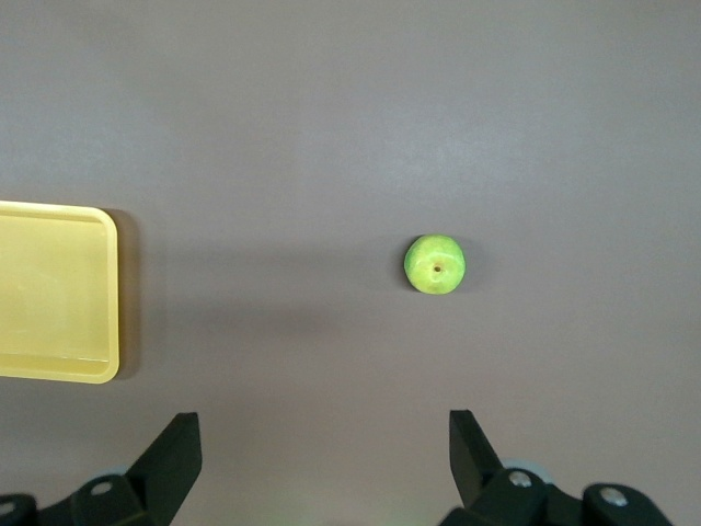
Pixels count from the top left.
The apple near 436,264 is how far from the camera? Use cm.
54.7 cm, roughly.

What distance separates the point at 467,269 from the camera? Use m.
I'd say 0.610 m.

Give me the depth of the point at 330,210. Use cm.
It's 60.6 cm away.

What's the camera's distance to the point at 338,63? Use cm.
57.3 cm, roughly.

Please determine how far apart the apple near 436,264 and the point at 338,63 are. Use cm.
30.3 cm or so.

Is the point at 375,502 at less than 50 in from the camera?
yes

